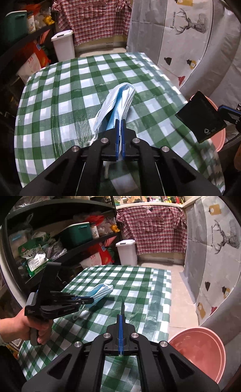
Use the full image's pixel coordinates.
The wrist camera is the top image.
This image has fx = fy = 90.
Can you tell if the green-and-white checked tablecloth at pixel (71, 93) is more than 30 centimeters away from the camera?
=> No
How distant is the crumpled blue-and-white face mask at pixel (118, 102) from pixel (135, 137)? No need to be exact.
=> 6 centimeters
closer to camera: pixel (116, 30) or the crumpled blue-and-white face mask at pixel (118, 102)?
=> The crumpled blue-and-white face mask at pixel (118, 102)
